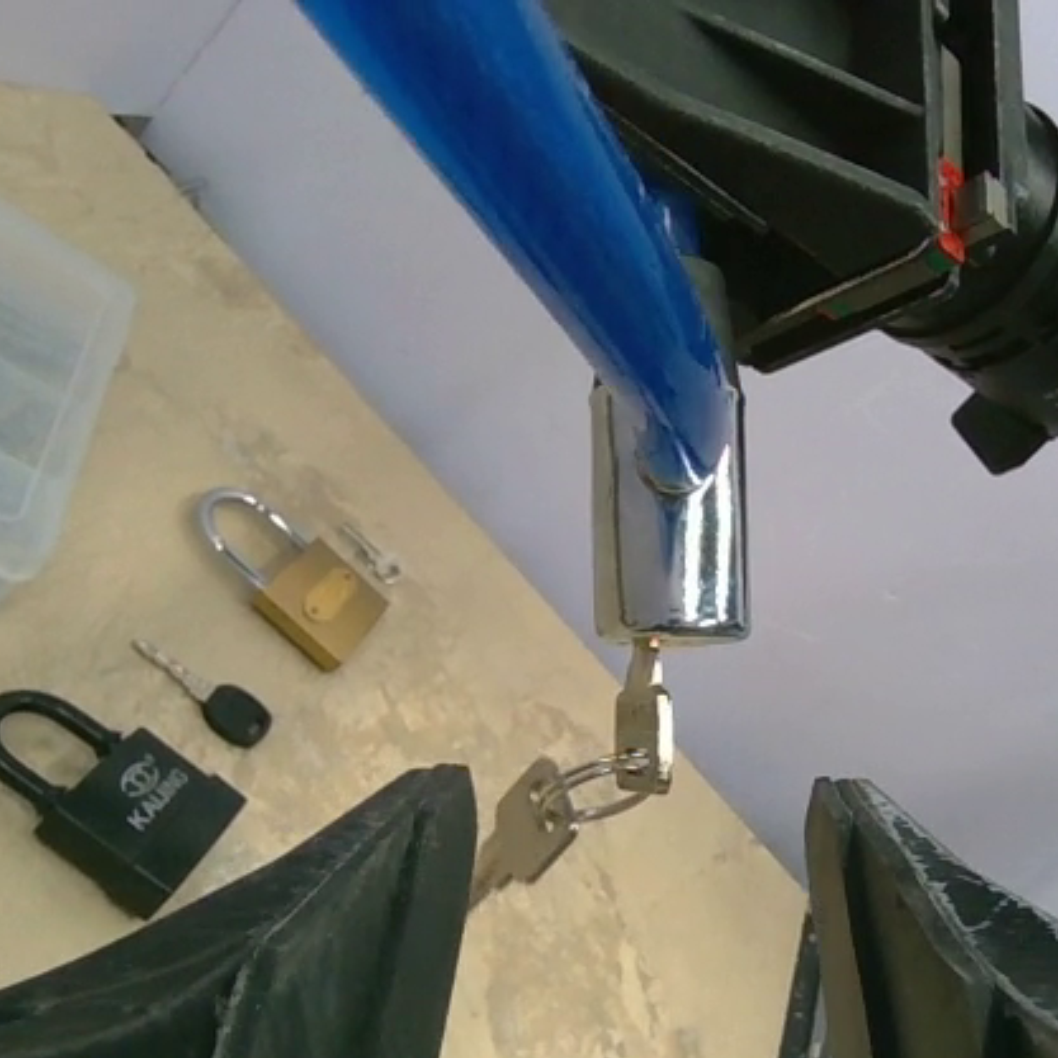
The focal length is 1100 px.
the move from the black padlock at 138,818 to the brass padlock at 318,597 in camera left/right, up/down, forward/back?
Right: 5mm; up: 77mm; forward: 164mm.
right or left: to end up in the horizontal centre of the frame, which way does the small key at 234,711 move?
Right.
